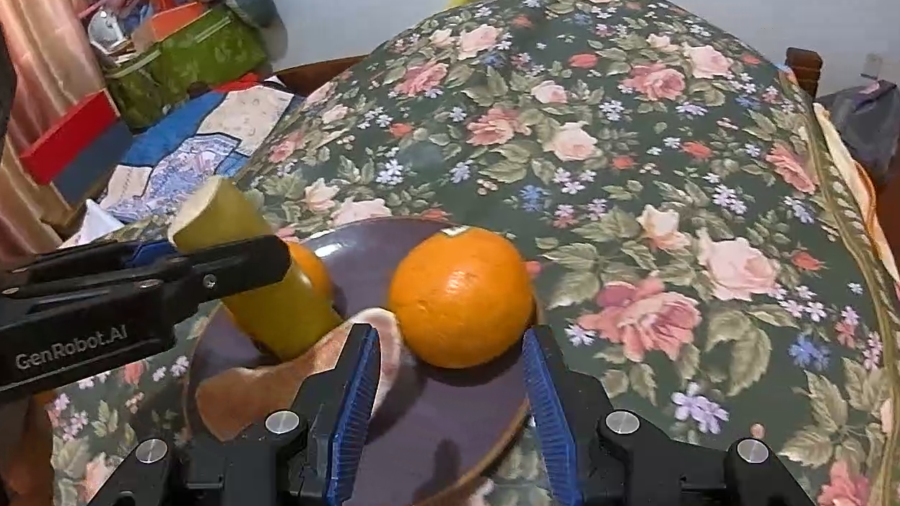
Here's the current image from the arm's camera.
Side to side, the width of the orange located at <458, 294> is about 6.0 centimetres.
